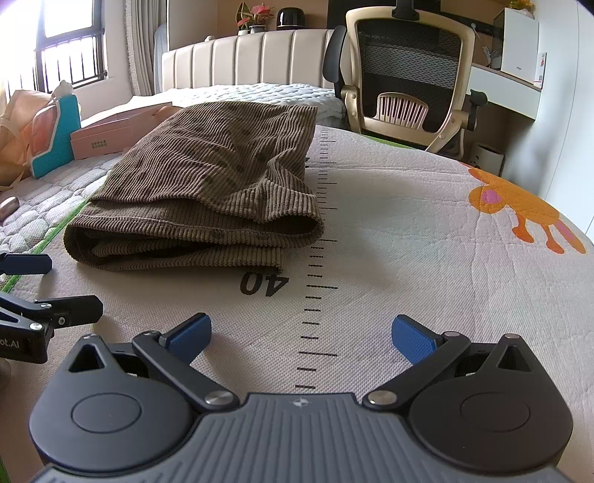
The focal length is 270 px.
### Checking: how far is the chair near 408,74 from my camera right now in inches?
~33.5in

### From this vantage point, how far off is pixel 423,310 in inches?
~6.3in

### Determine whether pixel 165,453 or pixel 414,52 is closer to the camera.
pixel 165,453

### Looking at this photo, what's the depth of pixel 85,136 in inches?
~16.3in

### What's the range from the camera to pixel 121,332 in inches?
~5.7in

